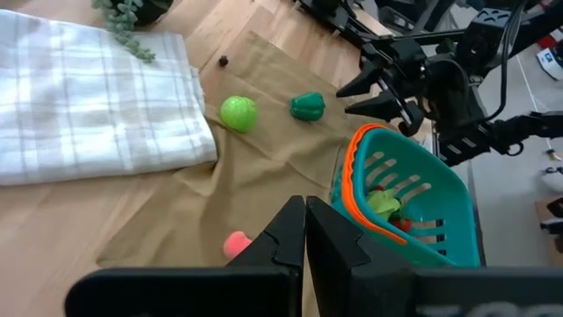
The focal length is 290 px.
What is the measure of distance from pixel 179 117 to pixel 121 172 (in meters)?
0.093

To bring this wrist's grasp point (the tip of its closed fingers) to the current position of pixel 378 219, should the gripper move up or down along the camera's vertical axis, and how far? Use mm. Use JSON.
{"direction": "down", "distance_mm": 49}

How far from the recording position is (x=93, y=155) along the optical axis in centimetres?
28.6

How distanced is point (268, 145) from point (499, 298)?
15.41 inches

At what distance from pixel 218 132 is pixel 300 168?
0.433 ft

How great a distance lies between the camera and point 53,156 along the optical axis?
0.882ft

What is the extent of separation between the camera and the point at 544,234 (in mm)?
2651

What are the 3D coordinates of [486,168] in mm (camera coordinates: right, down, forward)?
(1941, 72, 2692)

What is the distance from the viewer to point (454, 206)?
45.8cm

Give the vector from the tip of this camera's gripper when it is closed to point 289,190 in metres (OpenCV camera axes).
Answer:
(-0.001, 0.023, 0.298)

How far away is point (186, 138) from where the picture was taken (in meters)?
0.337

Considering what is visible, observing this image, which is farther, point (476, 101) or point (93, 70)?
point (476, 101)

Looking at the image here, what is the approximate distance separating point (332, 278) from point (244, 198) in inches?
11.97

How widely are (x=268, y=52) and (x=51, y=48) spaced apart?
317 mm

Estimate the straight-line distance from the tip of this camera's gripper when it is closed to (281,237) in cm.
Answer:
4.0

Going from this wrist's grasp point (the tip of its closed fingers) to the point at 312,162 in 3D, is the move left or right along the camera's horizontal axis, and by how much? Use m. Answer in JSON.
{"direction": "right", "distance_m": 0.036}

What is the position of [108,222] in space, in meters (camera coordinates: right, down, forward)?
(-0.177, 0.062, 0.287)

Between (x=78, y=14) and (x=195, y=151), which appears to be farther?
(x=78, y=14)

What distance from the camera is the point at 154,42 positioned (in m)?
0.386

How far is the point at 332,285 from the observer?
7.1 centimetres

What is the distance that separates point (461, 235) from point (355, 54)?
0.444 metres

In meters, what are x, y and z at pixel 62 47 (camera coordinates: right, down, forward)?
(-0.251, -0.129, 0.319)

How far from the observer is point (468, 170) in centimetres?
250.3

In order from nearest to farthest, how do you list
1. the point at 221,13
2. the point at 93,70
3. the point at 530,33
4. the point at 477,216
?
the point at 93,70, the point at 221,13, the point at 530,33, the point at 477,216

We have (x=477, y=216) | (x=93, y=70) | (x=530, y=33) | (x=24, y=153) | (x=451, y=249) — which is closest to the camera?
(x=24, y=153)

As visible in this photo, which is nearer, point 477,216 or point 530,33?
point 530,33

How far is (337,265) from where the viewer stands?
0.066 meters
